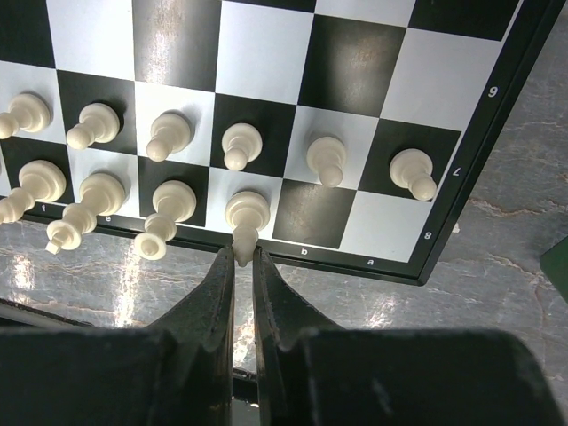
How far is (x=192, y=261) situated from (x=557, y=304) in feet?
0.65

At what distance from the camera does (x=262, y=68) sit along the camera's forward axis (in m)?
0.14

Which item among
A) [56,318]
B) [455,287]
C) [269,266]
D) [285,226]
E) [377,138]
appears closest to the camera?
[269,266]

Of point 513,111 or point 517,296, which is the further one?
point 517,296

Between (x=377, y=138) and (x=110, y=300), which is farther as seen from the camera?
(x=110, y=300)

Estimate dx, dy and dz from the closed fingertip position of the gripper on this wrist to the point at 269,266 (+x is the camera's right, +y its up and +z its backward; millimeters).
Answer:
(11, 1, 25)

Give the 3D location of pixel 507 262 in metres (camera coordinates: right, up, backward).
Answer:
(0.112, -0.025, -0.202)

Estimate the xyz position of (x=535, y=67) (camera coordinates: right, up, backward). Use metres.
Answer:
(0.095, 0.055, -0.153)

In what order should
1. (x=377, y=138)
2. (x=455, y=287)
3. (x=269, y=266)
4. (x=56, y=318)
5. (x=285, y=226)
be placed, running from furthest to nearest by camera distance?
(x=56, y=318) > (x=455, y=287) > (x=285, y=226) > (x=377, y=138) > (x=269, y=266)

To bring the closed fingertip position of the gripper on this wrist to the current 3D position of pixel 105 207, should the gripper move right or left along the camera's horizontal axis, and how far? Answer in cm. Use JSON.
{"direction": "left", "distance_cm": 6.2}

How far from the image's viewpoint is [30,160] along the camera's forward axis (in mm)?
162

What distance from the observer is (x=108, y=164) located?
16.2cm

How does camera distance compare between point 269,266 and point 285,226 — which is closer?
point 269,266

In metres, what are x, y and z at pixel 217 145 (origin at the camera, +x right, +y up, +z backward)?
(-0.027, 0.028, -0.156)

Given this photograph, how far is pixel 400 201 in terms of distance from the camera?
0.17 metres

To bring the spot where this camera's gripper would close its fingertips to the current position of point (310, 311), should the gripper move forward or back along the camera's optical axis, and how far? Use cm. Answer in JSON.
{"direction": "back", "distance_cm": 6.1}

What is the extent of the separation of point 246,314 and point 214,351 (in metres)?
0.18

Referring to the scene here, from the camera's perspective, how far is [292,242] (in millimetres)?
181

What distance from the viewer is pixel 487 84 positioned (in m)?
0.14

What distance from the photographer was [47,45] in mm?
136

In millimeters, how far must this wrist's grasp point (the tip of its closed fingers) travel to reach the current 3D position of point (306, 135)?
55

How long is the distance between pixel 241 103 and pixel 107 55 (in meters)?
0.05

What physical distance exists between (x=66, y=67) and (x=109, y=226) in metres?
0.07

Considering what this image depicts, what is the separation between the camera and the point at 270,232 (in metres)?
0.18

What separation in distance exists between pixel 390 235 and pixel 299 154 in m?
0.06

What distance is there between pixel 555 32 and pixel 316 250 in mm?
123

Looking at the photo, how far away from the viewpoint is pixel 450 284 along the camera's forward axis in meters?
0.21
